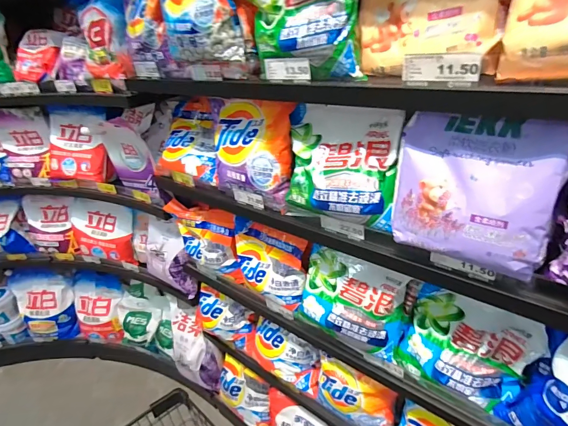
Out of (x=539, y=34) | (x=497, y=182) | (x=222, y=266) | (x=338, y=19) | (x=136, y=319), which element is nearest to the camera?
(x=539, y=34)

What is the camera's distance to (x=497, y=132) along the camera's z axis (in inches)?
16.93

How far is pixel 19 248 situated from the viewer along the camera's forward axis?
5.120 feet

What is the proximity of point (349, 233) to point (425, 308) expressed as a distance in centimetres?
25.3

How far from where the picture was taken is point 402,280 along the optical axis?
673 mm

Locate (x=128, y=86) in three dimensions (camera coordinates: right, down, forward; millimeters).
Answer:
(-409, -332, 892)

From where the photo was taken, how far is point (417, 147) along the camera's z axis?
498mm

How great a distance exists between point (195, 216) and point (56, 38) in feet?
2.348

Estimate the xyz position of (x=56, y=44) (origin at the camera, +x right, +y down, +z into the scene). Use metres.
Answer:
(-0.713, -0.530, 1.069)

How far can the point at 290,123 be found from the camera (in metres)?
0.672

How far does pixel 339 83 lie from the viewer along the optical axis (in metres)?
0.521

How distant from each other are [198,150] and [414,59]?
632 millimetres

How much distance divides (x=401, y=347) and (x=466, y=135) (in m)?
0.473

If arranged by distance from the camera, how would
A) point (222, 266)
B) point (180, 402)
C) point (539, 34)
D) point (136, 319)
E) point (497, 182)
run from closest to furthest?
point (539, 34) < point (497, 182) < point (180, 402) < point (222, 266) < point (136, 319)

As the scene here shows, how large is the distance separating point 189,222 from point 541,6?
2.976 feet

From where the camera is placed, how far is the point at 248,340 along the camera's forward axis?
1189mm

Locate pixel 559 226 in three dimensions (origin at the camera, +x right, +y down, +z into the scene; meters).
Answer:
(0.363, 0.018, 0.450)

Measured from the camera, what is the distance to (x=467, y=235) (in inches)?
18.04

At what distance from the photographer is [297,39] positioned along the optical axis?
51.0cm

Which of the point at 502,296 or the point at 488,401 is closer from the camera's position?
the point at 502,296

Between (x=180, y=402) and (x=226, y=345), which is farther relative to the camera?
(x=226, y=345)

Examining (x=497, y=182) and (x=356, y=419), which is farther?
(x=356, y=419)

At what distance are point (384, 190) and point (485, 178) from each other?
0.478 feet
